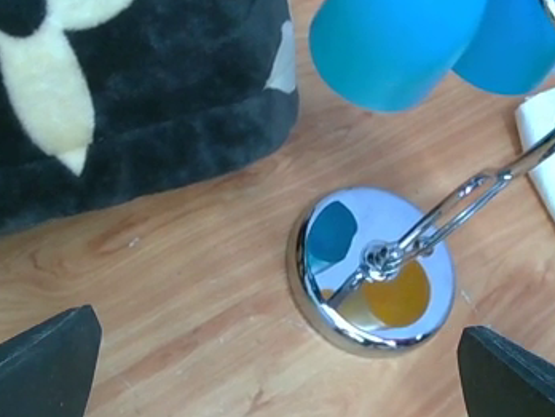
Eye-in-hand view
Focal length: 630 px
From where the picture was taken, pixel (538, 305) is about 566 millimetres away.
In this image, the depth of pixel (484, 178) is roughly 375 millimetres.
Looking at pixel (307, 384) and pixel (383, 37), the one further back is pixel (307, 384).
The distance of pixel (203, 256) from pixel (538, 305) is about 314 millimetres.
